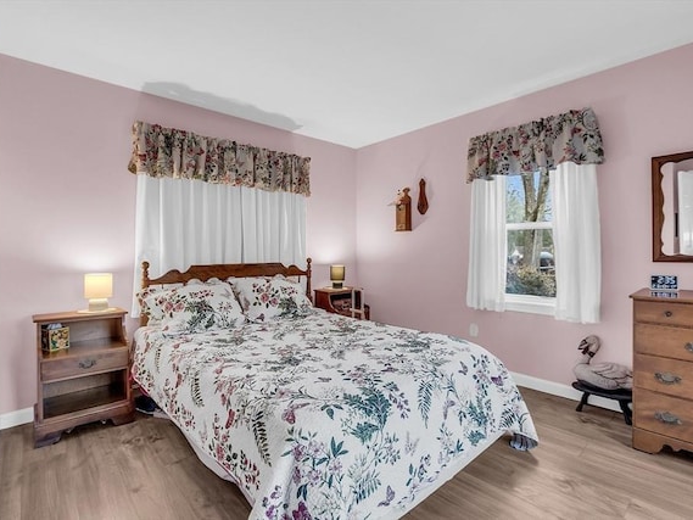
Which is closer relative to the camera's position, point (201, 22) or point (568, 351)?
point (201, 22)

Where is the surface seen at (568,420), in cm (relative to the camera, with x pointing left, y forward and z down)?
(-159, 272, 115)

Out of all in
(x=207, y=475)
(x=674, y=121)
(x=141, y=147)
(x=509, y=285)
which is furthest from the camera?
(x=509, y=285)

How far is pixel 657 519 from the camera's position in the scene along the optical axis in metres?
1.71

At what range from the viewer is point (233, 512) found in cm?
176

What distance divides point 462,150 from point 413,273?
54.6 inches

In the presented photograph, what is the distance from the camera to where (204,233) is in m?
3.45

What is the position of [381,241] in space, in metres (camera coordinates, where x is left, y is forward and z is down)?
(-0.43, 4.58, -0.22)

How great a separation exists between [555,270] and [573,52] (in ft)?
5.25

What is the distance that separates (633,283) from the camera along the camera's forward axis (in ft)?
9.03

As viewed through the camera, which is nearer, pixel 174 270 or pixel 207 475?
pixel 207 475

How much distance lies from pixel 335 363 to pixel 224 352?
69cm

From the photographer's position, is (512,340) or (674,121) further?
(512,340)

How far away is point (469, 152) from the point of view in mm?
3547

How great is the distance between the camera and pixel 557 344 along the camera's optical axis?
10.4 feet

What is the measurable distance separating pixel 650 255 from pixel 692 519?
5.40 feet

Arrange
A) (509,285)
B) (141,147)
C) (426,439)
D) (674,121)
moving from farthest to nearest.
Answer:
(509,285) → (141,147) → (674,121) → (426,439)

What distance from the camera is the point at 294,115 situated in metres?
3.70

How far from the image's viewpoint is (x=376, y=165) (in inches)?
181

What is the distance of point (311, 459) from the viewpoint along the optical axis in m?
1.32

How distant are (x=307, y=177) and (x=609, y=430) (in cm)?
342

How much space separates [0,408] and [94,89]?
7.92 ft

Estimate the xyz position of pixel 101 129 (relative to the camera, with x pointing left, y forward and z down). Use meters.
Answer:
(1.93, 2.94, -1.03)
